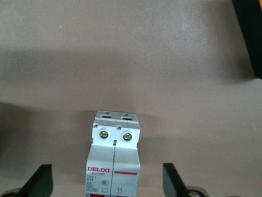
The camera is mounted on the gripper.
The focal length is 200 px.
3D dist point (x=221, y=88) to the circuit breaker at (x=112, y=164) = 122 millimeters
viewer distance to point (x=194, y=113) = 192 millimeters
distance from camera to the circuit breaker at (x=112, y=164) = 133 millimeters
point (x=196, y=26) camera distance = 172 millimeters
